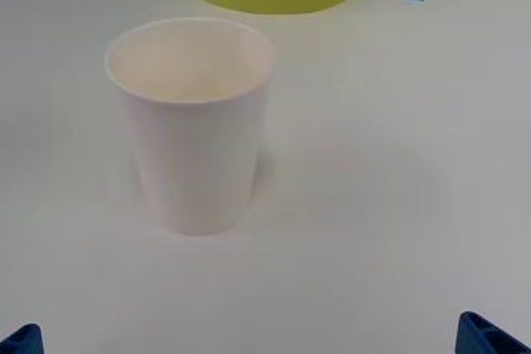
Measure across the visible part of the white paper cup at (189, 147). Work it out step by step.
Physical size ~ 10.1 cm
Edges: (189, 17), (189, 234)
Size in the image = 234 - 17 = 217 px
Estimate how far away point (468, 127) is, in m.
0.34
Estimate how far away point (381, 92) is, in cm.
37.0
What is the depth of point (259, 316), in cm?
23.4
